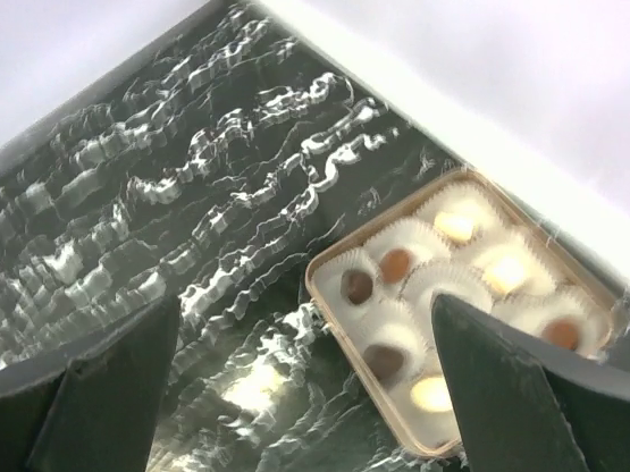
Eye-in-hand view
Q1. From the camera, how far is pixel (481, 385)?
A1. Roughly 10.7 cm

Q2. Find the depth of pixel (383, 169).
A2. Roughly 49.1 cm

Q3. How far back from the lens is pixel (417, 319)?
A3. Roughly 38.9 cm

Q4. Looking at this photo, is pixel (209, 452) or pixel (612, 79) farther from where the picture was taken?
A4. Pixel (209, 452)

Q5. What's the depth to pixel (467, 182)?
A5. Roughly 41.0 cm

